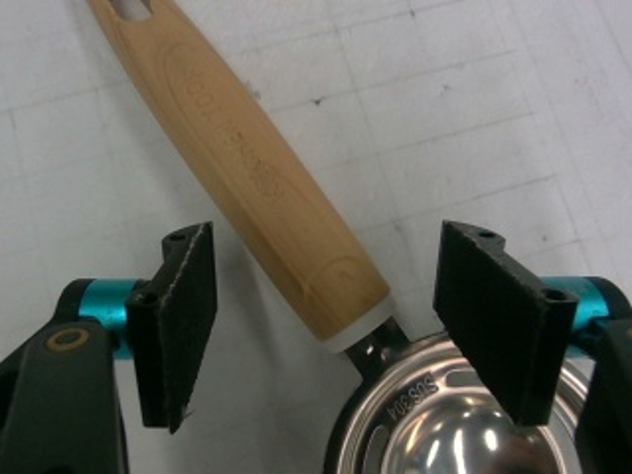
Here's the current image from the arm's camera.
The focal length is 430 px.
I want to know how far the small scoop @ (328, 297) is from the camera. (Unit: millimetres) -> 95 millimetres.
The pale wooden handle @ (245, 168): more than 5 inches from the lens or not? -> No.
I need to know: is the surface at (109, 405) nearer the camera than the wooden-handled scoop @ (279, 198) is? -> Yes.
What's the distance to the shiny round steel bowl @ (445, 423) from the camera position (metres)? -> 0.10 metres.
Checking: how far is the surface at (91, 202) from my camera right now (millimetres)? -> 110 millimetres.
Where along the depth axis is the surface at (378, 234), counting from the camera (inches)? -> 5 inches.
